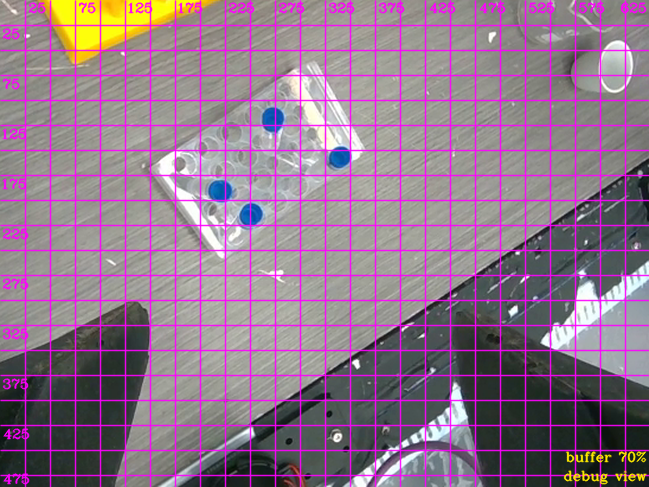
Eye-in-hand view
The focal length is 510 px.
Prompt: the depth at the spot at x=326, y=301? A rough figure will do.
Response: Somewhere near 421 mm.

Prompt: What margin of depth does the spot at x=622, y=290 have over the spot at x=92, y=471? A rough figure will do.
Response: Around 470 mm deeper.

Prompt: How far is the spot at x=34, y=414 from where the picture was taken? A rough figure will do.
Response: Roughly 84 mm from the viewpoint.

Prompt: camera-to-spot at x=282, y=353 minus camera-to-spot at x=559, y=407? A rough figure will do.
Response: The spot at x=282, y=353 is 324 mm farther back.

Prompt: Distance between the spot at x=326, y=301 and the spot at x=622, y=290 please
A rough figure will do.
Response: That's roughly 365 mm.

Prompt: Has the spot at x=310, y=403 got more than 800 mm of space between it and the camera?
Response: no

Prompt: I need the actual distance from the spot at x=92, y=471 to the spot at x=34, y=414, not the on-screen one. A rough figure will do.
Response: My estimate is 30 mm.

